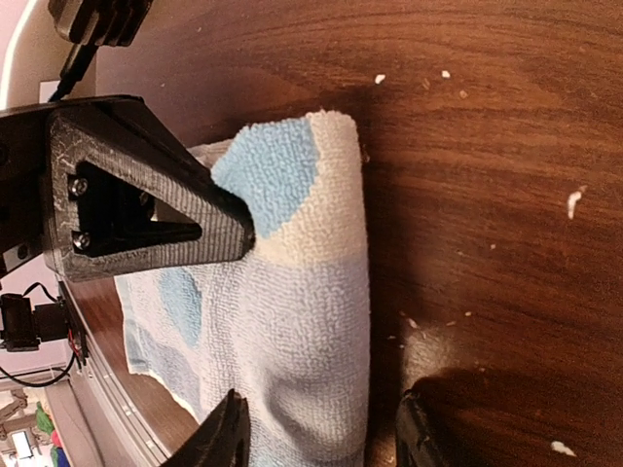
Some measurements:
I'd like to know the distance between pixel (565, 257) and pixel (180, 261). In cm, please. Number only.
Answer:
11.3
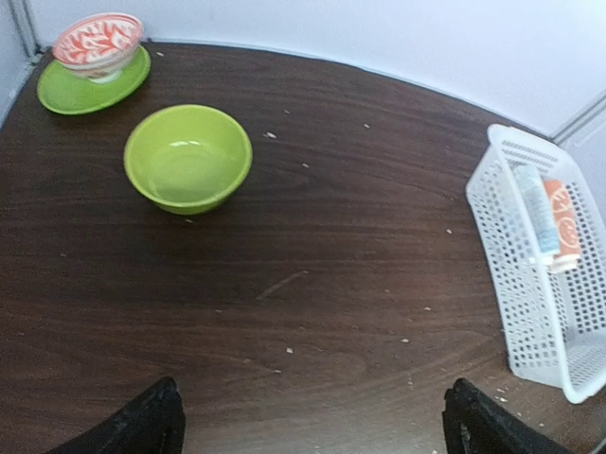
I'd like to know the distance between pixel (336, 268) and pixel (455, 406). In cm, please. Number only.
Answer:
23.6
